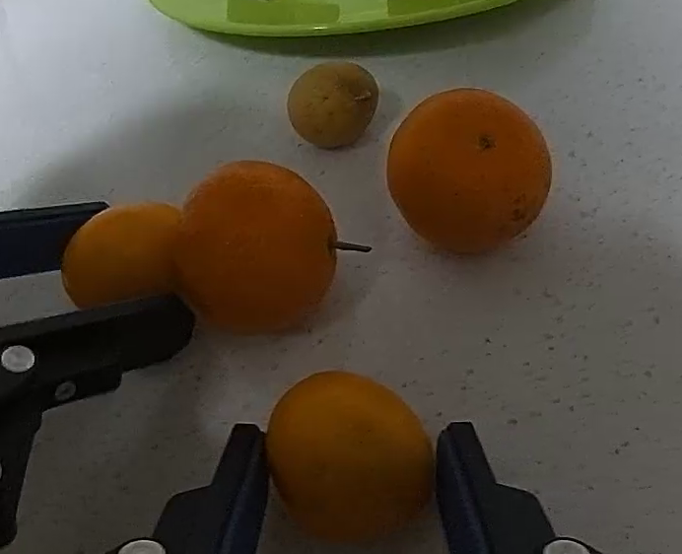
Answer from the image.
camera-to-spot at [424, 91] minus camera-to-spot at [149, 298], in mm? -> The spot at [424, 91] sits 60 millimeters further back.
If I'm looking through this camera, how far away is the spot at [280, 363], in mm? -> I'd say 148 millimeters.
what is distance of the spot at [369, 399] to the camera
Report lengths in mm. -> Around 111 millimeters.
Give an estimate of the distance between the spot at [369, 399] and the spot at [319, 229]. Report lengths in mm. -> 43 millimeters
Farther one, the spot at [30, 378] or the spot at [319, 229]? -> Probably the spot at [319, 229].
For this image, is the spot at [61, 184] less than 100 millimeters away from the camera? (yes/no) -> no
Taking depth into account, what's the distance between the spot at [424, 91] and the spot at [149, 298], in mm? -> ~116 millimeters
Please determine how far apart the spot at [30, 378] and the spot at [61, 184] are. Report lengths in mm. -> Around 120 millimeters, point to point.
